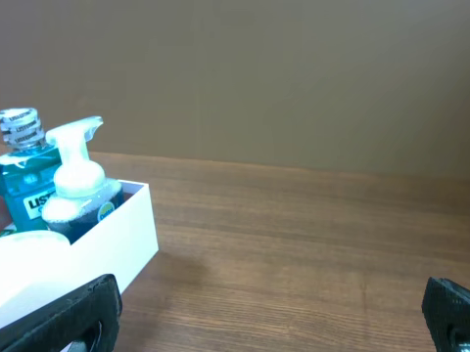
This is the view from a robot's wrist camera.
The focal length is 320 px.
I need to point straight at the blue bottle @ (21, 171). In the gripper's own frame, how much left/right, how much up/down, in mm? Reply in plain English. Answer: The alignment correction needed for the blue bottle @ (21, 171) in gripper coordinates is 241 mm to the left and 47 mm down.
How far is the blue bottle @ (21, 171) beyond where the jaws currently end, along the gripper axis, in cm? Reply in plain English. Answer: The blue bottle @ (21, 171) lies ahead of the gripper tips, along the gripper axis, by 19.3 cm.
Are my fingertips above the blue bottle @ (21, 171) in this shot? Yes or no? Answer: No.
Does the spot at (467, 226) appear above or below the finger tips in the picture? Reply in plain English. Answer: In the picture, the spot at (467, 226) is above the finger tips.
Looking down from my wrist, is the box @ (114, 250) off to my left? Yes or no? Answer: Yes.
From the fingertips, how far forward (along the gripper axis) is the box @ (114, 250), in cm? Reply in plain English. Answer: To be level with the box @ (114, 250), the gripper must still advance 17.4 cm.
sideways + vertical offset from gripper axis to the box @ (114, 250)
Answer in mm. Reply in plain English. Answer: To line the gripper up with the box @ (114, 250) in its own frame, it should move 161 mm to the left and 122 mm down.
